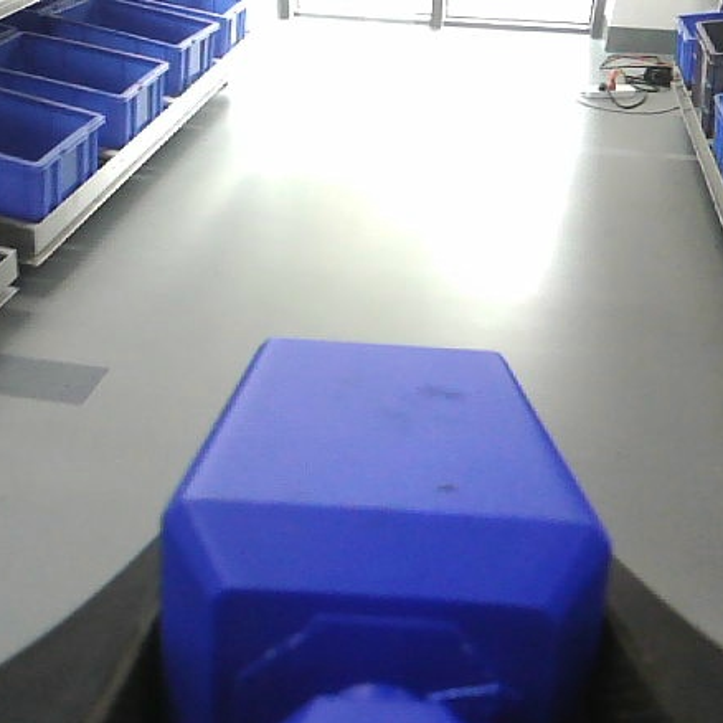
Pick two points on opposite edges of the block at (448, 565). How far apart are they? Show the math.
Physical span ≈ 4.7 cm
Endpoints: (162, 565), (608, 565)
Apparent span = 608 − 162 = 446 px
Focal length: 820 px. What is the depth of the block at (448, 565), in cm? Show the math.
Distance = focal length × physical span / apparent span = 820 × 4.7 / 446 = 8.6 cm
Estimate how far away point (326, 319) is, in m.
2.035
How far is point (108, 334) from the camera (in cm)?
196.5
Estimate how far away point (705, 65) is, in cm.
247.4
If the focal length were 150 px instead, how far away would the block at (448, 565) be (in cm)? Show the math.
Distance = focal length × physical span / apparent span = 150 × 4.7 / 446 = 1.6 cm
